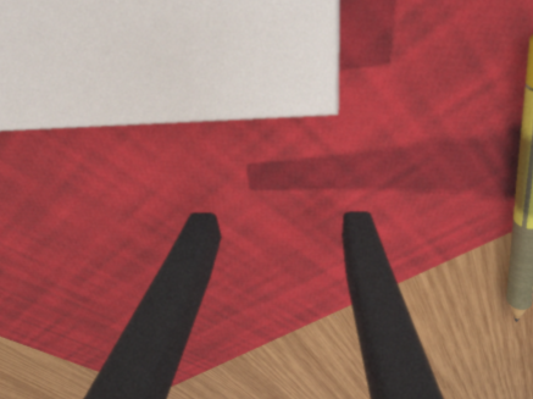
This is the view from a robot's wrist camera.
The gripper's remaining advance to be level with the surface at (217, 383) is 2.5 cm.
Of the block at (118, 44) and the surface at (336, 225), the manipulator's fingertips sit nearer to the surface at (336, 225).
Straight-line range from the fingertips to the surface at (126, 237): 7.9 cm.
